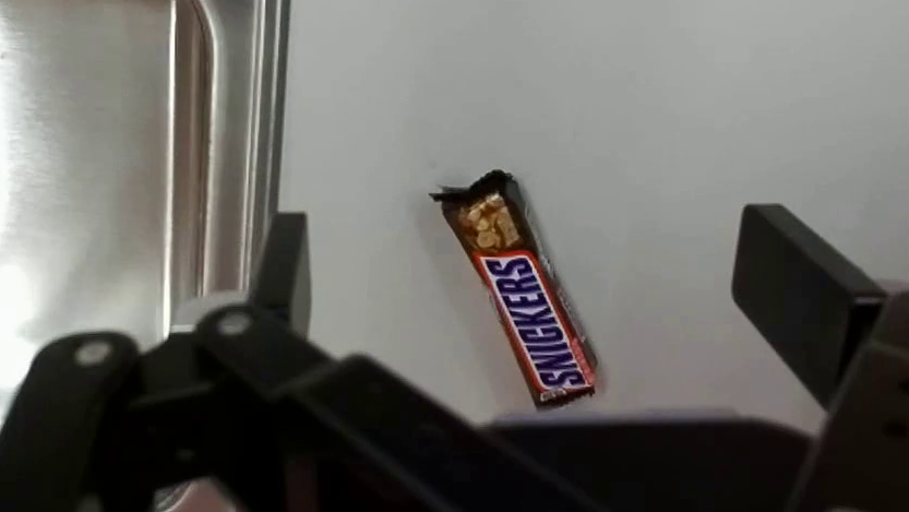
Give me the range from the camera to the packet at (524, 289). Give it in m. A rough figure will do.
0.35 metres

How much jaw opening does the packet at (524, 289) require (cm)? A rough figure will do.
3 centimetres

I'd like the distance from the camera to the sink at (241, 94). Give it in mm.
344 millimetres

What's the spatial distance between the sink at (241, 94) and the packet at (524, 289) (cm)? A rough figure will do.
15 centimetres

